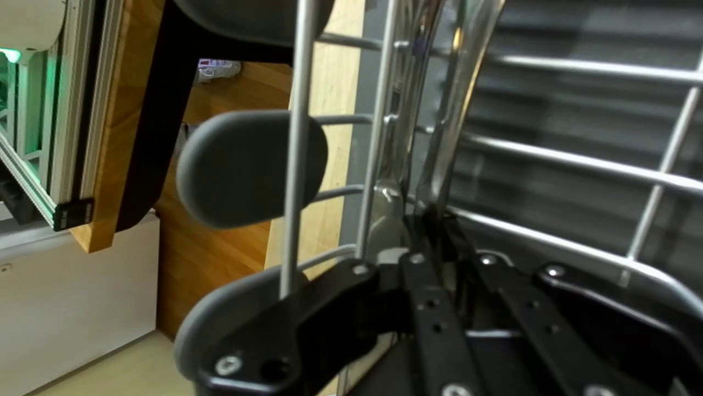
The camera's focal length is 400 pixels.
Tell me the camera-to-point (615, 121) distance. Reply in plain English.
The z-distance from the camera to point (615, 121) is 151mm.
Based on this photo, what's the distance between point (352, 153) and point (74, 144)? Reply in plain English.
distance from point (352, 153) to point (74, 144) is roughly 325mm
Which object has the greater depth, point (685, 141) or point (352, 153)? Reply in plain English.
Of the two, point (685, 141) and point (352, 153), the farther is point (352, 153).
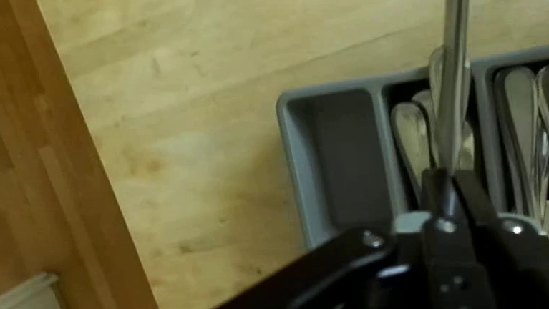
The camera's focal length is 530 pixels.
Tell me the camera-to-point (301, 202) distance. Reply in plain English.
The z-distance from the camera to point (301, 202) is 363mm.
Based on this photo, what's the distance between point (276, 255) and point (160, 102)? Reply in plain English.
distance from point (276, 255) to point (160, 102) is roughly 155mm
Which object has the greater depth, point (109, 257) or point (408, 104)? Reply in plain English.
Of the two, point (109, 257) and point (408, 104), the farther is point (109, 257).
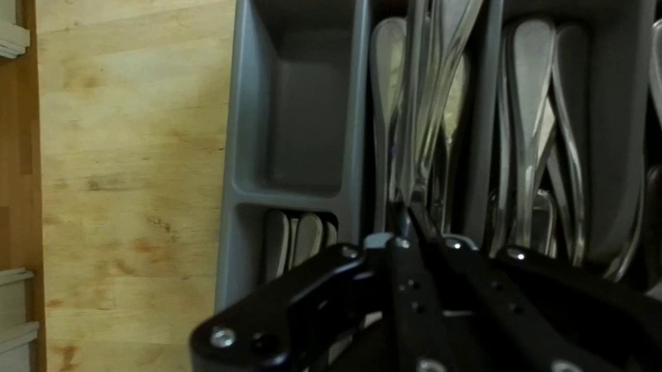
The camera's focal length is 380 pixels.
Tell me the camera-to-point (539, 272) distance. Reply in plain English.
The z-distance from the camera to point (539, 272) is 111mm.
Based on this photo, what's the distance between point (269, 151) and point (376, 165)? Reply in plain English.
distance from point (269, 151) to point (376, 165) is roughly 71mm
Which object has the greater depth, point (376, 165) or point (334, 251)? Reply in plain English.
Of the two, point (376, 165) and point (334, 251), the farther is point (376, 165).
